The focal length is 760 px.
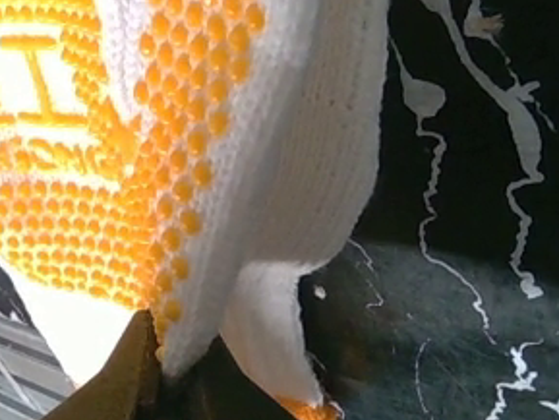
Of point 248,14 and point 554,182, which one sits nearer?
point 248,14

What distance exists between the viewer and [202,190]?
10.7 centimetres

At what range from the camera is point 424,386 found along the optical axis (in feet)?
0.55

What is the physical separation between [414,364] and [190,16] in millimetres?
96

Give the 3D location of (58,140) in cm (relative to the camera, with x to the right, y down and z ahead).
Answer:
(-4.1, -1.3, 13.8)

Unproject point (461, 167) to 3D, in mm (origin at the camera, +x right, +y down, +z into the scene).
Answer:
(28, -7, 124)

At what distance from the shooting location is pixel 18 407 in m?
0.36

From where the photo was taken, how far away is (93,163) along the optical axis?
13.6 cm

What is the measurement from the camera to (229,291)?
0.12 metres

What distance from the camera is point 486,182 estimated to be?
123mm

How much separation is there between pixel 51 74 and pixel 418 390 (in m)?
0.10

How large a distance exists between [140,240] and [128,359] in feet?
0.06

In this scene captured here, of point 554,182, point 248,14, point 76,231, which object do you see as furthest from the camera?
point 76,231

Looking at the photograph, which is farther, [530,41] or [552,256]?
[552,256]

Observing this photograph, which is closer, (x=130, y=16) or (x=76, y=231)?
(x=130, y=16)

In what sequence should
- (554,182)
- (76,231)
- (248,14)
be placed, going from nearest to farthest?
(248,14), (554,182), (76,231)

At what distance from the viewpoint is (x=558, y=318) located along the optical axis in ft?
0.44

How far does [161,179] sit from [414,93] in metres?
0.04

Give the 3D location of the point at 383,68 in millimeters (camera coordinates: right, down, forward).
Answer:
(15, -21, 115)

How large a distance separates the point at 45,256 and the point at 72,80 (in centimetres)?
4.1

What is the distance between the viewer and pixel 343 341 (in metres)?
0.17

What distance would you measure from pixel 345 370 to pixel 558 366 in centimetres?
5.3

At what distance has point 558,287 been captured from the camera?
12.9 cm
